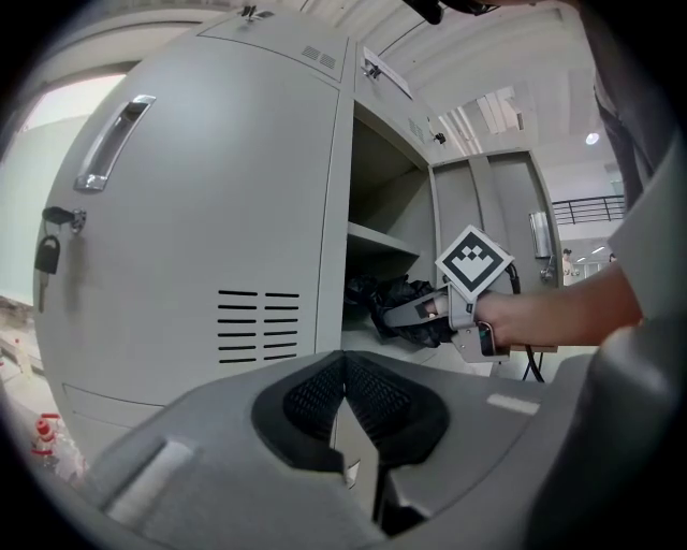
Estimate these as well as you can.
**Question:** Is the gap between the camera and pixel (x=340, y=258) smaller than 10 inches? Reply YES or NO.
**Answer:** YES.

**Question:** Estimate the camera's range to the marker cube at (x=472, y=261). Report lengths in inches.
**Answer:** 6.0 inches.

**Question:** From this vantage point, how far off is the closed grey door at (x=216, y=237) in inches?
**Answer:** 4.1 inches.

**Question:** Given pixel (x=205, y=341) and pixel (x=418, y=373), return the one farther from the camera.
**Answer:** Pixel (x=205, y=341).

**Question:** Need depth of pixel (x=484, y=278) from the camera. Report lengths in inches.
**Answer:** 5.6 inches.

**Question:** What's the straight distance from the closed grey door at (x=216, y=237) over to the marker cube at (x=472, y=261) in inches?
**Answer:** 9.7 inches.

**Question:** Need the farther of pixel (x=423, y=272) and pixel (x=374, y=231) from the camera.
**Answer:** Pixel (x=423, y=272).

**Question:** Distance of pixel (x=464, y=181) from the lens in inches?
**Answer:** 11.4 inches.

